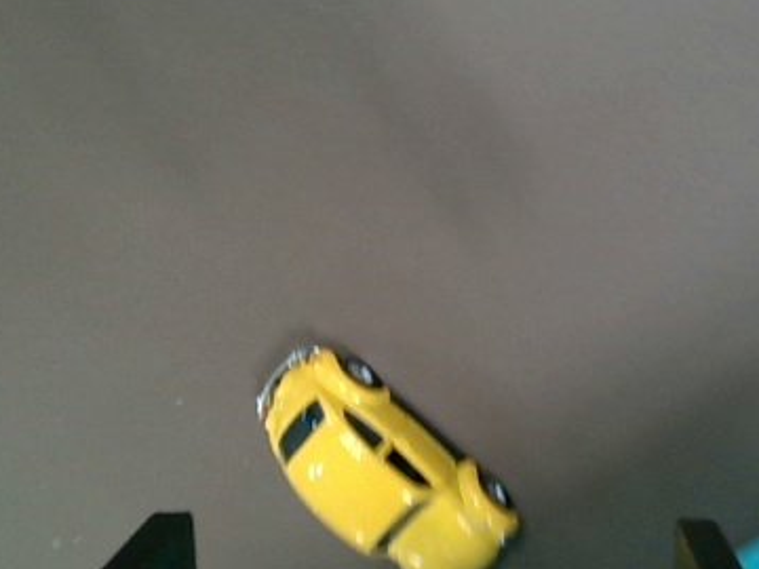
- The car at column 384, row 473, left of the hand or right of it? Tell me briefly.
- Confirmed: left.
- how much further forward from the fingertips to the car at column 384, row 473
Report lengths in inches. Answer in a sentence.
- That'd be 4.9 in.
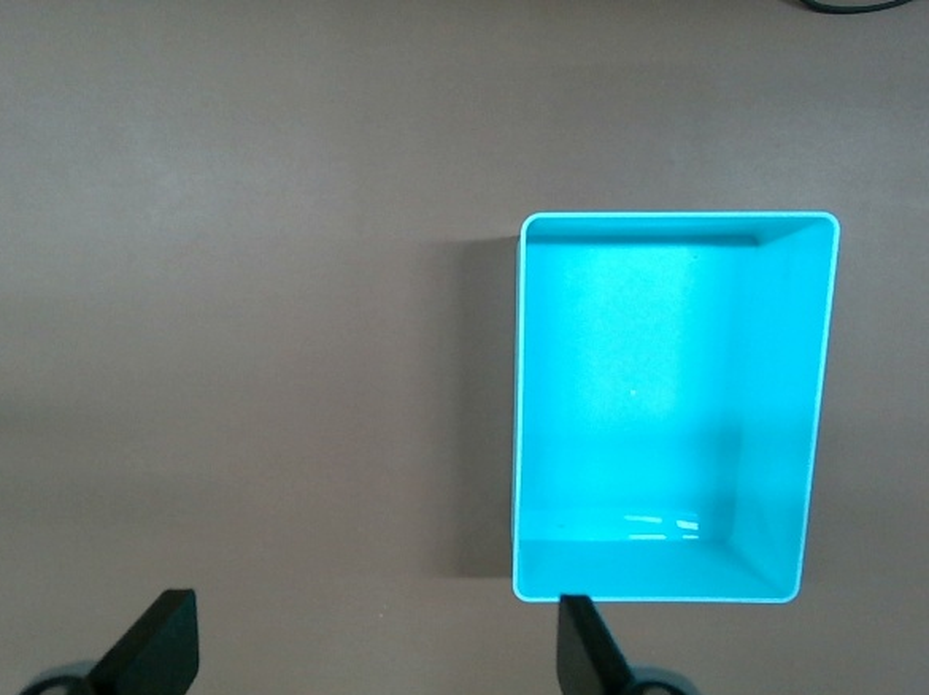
- The empty bin at column 675, row 592, left of the hand or right of it? Tell me briefly.
- Confirmed: right.
- how much further forward from the fingertips to the empty bin at column 675, row 592
Report lengths in inches. Answer in a sentence.
- That'd be 13.1 in.
